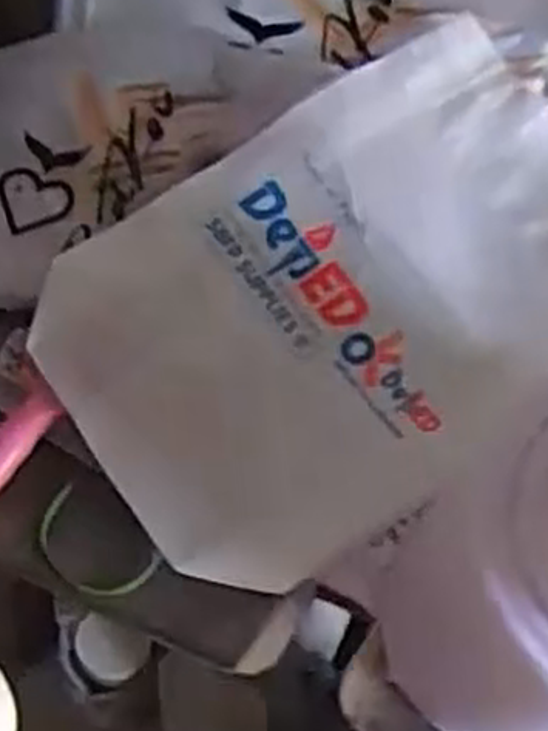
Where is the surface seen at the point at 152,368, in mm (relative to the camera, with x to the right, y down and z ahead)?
(-87, 3, 834)

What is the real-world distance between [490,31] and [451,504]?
0.398m

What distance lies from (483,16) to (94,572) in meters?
0.545

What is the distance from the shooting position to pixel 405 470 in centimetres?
79.3

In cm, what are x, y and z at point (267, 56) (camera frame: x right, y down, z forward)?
(-0.7, -23.5, 94.8)

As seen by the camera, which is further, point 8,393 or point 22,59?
point 22,59

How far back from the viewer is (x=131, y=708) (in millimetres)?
1387

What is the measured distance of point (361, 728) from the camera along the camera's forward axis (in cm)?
73.2

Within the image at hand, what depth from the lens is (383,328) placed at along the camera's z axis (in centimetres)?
83.5

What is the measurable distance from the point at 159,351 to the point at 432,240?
0.693 feet

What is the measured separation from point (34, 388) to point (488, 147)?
368mm

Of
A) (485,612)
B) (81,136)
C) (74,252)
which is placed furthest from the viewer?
(81,136)

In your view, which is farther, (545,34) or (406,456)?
(545,34)

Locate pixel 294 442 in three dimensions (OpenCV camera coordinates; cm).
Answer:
(1.4, 5.4, 81.3)

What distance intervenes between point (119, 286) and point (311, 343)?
144 mm

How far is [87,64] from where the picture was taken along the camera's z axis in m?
0.978

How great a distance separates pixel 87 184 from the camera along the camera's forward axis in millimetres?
945

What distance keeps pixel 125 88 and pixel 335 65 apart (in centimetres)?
16.9

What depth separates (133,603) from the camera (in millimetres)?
767

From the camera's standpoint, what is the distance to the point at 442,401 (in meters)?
0.823

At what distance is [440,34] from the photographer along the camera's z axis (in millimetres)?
924

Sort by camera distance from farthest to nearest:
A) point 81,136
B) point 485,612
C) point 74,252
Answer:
point 81,136, point 74,252, point 485,612

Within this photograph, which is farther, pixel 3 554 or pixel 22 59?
pixel 22 59
